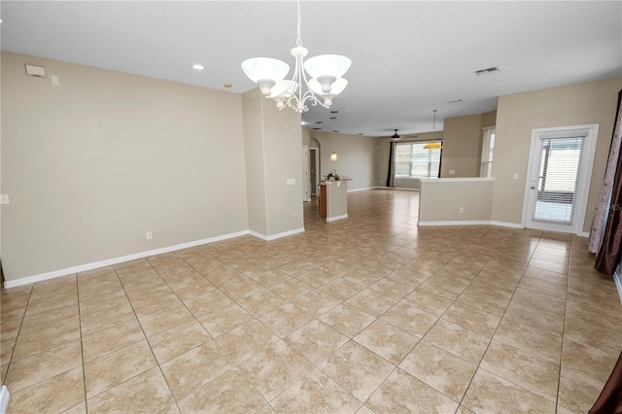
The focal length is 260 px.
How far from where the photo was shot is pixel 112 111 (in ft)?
11.6

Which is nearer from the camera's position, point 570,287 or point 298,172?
point 570,287

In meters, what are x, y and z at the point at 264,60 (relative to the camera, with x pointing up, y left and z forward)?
(0.99, 0.31, 1.72)

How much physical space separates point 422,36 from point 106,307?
14.3 ft

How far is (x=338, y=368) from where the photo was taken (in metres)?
1.81

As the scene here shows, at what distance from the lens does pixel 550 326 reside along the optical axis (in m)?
2.24

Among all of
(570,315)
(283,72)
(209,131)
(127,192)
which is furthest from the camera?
(209,131)

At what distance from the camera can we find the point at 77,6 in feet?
7.03

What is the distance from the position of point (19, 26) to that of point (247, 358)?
12.1 feet

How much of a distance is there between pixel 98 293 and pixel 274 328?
2.22 metres

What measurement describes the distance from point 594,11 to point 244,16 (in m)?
3.13

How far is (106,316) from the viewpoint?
8.18 ft

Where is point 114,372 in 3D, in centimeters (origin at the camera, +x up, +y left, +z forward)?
(-117, 139, 180)

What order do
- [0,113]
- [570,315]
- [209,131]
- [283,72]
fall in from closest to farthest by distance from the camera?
1. [283,72]
2. [570,315]
3. [0,113]
4. [209,131]

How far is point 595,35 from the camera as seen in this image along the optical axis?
8.88 ft

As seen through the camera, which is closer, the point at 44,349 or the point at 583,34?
the point at 44,349

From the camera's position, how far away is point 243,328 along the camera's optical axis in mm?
2252

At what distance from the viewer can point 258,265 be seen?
143 inches

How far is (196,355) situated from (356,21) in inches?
126

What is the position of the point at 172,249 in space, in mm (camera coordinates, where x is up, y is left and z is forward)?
(-712, 2334, 4301)

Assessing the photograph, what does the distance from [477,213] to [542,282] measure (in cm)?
301

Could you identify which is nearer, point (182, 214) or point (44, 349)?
point (44, 349)

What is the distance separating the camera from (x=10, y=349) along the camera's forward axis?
6.68 ft
